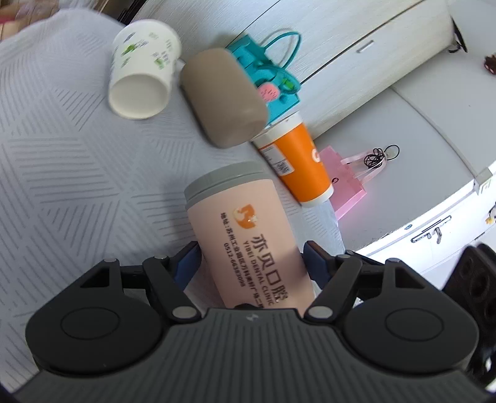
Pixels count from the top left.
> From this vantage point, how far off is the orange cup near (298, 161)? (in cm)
32 cm or so.
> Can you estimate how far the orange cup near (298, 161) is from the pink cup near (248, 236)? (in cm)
Best guess: 22 cm.
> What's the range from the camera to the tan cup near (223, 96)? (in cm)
Estimated at 22 cm.
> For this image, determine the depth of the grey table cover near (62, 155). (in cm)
Around 11 cm.
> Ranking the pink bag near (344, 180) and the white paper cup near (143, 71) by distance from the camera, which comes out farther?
the pink bag
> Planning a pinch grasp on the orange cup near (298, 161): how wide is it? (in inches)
That'd be about 3 in.
